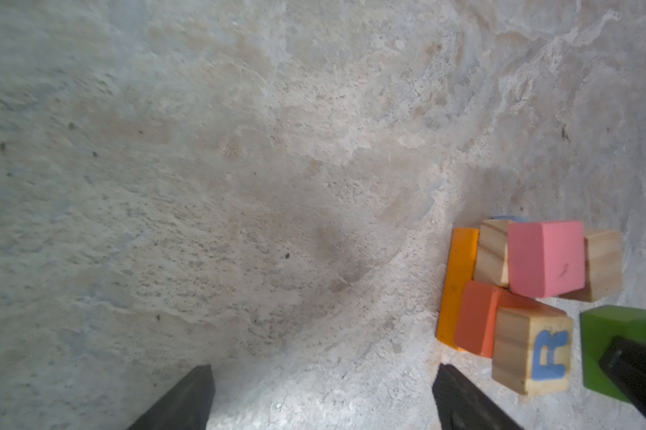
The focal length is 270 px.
- If x increases rightward in the image, is the image x of the dark green block @ (599, 334) minus the image x of the orange-red block @ (477, 319) negative or positive?
- positive
- Which has less clearance from the photo's bottom edge, the pink cube @ (546, 259) or the dark green block @ (599, 334)?
- the dark green block
- With scissors working down from the picture's top, which of the dark green block @ (599, 334) or the pink cube @ (546, 259) do they reach first?
- the pink cube
- Which direction, right or left, in the camera's frame, would you tell someone to slide the dark green block @ (599, 334) so it sits level with the gripper side to side?
- left
- If the orange-red block @ (477, 319) must end up exactly halfway across the photo, which way does it travel, left or right?
- left
